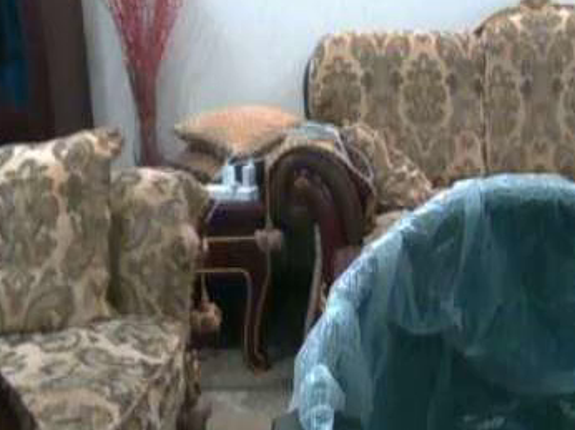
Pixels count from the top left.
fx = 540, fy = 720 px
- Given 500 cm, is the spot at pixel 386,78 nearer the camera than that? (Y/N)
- Y
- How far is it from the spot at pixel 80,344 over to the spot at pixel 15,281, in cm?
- 23.0 cm
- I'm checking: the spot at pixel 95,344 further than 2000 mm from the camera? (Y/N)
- N
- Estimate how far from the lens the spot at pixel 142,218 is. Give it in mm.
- 1370 mm
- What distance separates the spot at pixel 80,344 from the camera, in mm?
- 1127 mm
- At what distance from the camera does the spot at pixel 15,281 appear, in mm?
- 1228 mm
